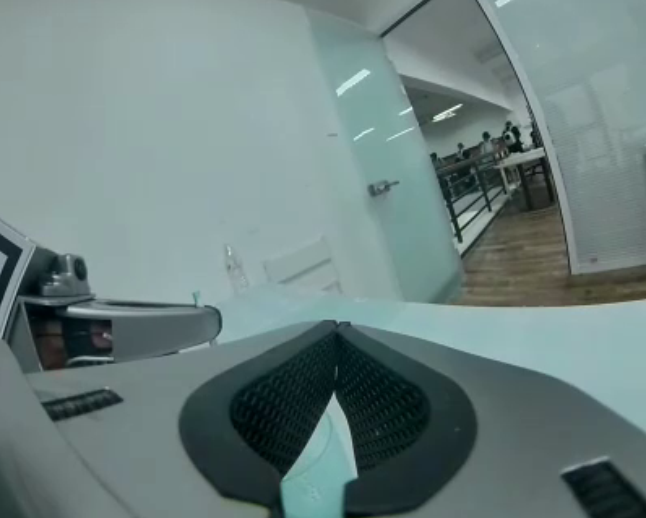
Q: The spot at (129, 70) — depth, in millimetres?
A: 704 millimetres
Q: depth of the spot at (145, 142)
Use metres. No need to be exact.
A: 0.79 metres
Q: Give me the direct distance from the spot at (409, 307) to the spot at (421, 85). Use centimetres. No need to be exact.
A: 252 centimetres
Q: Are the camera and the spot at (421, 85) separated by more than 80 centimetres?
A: Yes
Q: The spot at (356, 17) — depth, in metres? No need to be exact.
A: 1.53 metres
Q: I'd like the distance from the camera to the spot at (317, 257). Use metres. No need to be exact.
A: 1.21 metres
